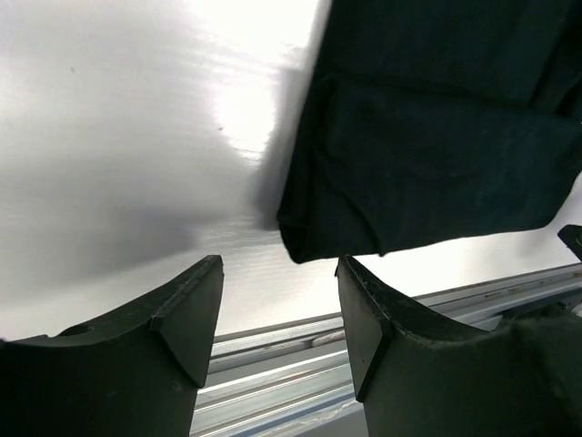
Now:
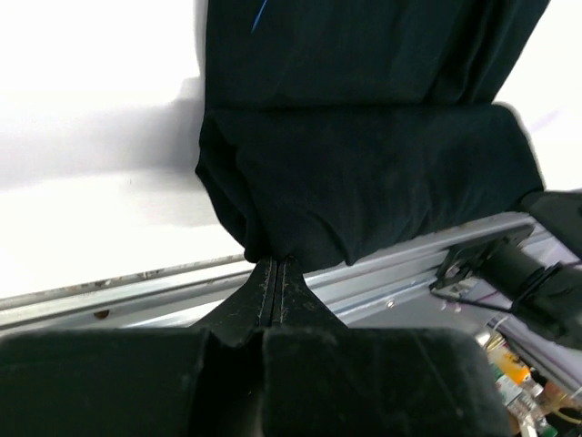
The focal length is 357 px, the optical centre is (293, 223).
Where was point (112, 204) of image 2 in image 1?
hidden
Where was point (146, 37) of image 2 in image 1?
[255, 108]
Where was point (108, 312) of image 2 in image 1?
hidden
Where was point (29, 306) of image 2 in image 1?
hidden
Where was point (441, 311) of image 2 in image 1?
hidden
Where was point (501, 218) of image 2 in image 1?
[556, 282]
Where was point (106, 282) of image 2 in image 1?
hidden
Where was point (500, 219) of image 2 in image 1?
[555, 284]
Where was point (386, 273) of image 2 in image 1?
hidden
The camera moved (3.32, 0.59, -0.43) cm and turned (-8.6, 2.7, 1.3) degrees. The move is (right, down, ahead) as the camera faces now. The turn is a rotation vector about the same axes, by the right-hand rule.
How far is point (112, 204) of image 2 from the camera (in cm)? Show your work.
Same point in image 1: hidden, so can't triangulate
Depth by eye ≈ 16.7 cm
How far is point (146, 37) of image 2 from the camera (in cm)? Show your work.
Same point in image 1: (255, 108)
Lens distortion: small
With the camera's turn undone = (255, 108) rotated by (8.6, -2.7, -1.3) degrees = (231, 46)
Parallax in x = 231 - 146 = 85 px
Pixels from centre = 231 - 293 = -62 px
Depth = (focal length * move right - pixels from centre * move ahead) / parallax = (357 * 3.32 - (-62) * (-0.43)) / 85 = (1185.24 - 26.66) / 85 = 1158.58 / 85 = 13.6 cm
